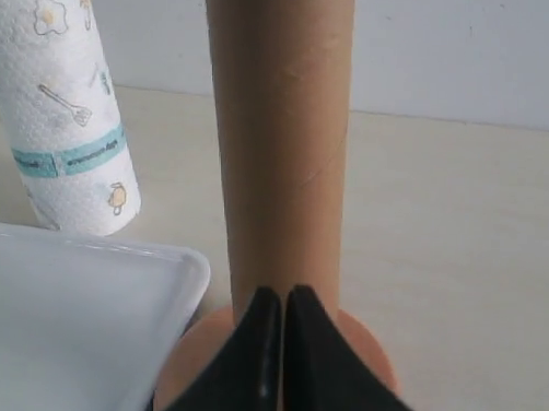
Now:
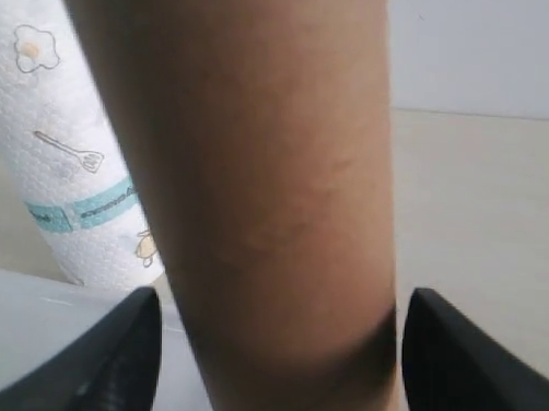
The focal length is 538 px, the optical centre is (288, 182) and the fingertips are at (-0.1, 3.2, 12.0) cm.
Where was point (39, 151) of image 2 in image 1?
[40, 103]
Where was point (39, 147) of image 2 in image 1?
[41, 99]
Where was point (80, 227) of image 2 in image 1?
[65, 174]
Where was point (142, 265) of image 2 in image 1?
[113, 212]
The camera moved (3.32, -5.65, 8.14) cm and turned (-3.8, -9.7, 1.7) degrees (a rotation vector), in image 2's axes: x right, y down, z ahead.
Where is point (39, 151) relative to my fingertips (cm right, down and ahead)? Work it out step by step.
In image 1: (40, 103)
Lens distortion: small
With the camera's turn undone = (40, 103) rotated by (3.8, 9.7, -1.7) degrees = (139, 78)
Parallax in x = 139 - 39 = 100 px
Pixels from centre = 139 - 288 = -149 px
Depth = (focal length * move right - pixels from centre * move ahead) / parallax = (538 * 3.32 - (-149) * 8.14) / 100 = (1786.16 - (-1212.86)) / 100 = 2999.02 / 100 = 30.0 cm
Right of the camera ≈ -13.7 cm
Down from the camera ≈ -1.7 cm
From the fingertips = (right, down, depth) - fingertips = (-13.7, -1.7, 30.0) - (-0.1, 3.2, 12.0) = (-13.6, -4.9, 18.0) cm
If I closed now, would that point be between the fingertips? no
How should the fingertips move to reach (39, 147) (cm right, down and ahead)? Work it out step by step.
In image 1: (41, 99)
Lens distortion: small
With the camera's turn undone = (41, 99) rotated by (3.8, 9.7, -1.7) degrees = (139, 74)
Parallax in x = 139 - 39 = 100 px
Pixels from centre = 139 - 288 = -149 px
Depth = (focal length * move right - pixels from centre * move ahead) / parallax = (538 * 3.32 - (-149) * 8.14) / 100 = (1786.16 - (-1212.86)) / 100 = 2999.02 / 100 = 30.0 cm
Right of the camera ≈ -13.7 cm
Down from the camera ≈ -1.9 cm
From the fingertips = (right, down, depth) - fingertips = (-13.7, -1.9, 30.0) - (-0.1, 3.2, 12.0) = (-13.6, -5.1, 18.0) cm
If I closed now, would that point be between the fingertips? no
